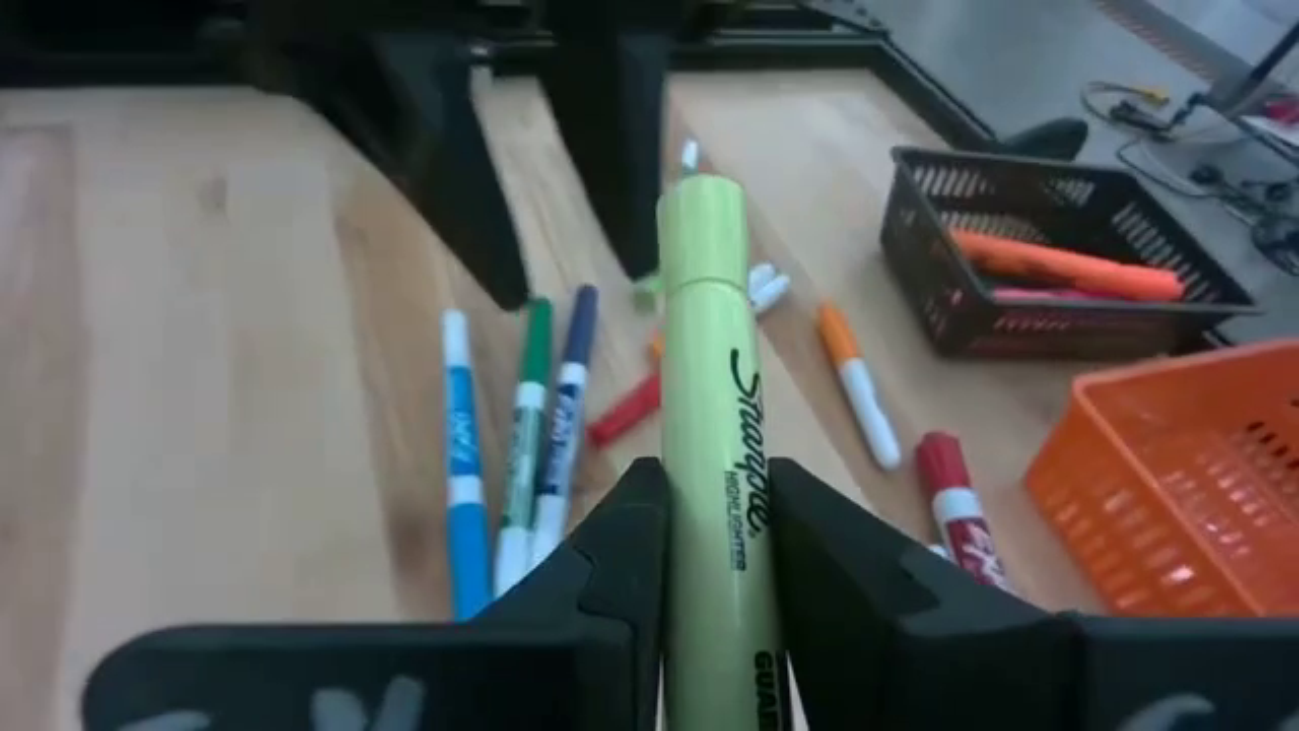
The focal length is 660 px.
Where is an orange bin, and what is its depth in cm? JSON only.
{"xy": [1174, 429], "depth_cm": 30.1}
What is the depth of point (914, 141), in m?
0.45
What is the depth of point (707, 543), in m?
0.09
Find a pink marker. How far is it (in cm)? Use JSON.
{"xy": [940, 459], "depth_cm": 26.0}
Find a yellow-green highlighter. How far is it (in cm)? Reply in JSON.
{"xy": [727, 687], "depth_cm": 8.1}
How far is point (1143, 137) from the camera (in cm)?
262.1
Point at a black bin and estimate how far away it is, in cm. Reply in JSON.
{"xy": [1070, 206], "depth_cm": 37.4}
